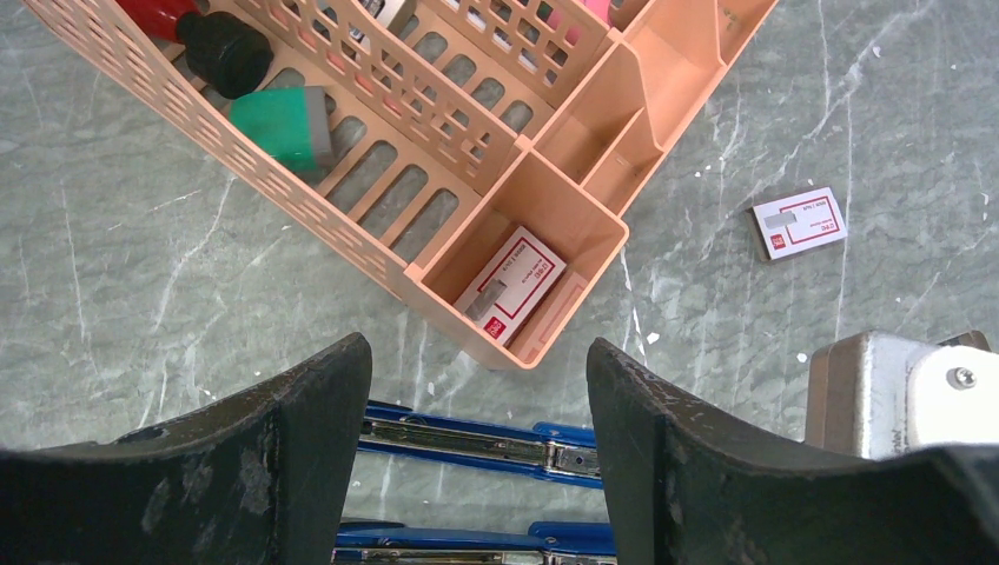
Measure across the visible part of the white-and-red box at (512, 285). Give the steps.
Physical size ~ 3.7 cm
Edges: (487, 266), (536, 304)
Apparent size = sqrt((536 - 487)**2 + (304 - 266)**2) = 62 px
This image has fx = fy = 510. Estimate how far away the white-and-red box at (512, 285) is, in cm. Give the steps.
Depth = focal length * physical size / apparent size = 510 * 3.7 / 62 = 30.4 cm
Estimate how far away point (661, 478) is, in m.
0.08
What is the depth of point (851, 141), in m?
0.39
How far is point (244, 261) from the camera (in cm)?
28.7
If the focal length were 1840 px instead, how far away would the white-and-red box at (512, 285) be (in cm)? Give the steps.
Depth = focal length * physical size / apparent size = 1840 * 3.7 / 62 = 109.8 cm
